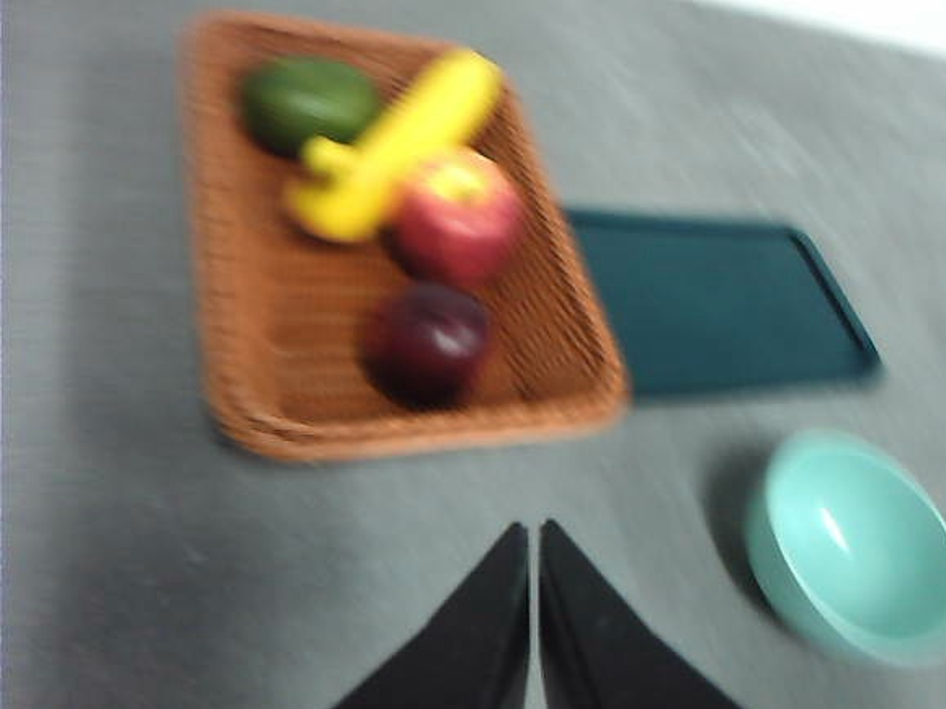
From the gripper's fingertips, which is farther away: the red apple @ <459, 216> or the banana @ <391, 144>?
Answer: The banana.
Image-frame direction for moving the plum @ <427, 340> into line with the gripper: left or right?
Answer: Right.
Does the green fruit @ <306, 102> sit right of your fingertips? Yes or no?
Answer: No.
Up or down in the image: which way must the red apple @ <459, 216> move to reach the green fruit @ <306, 102>?
Answer: Up.
Moving the banana @ <391, 144> toward the plum @ <427, 340>: up or down, as seen in the picture?
Answer: Down.
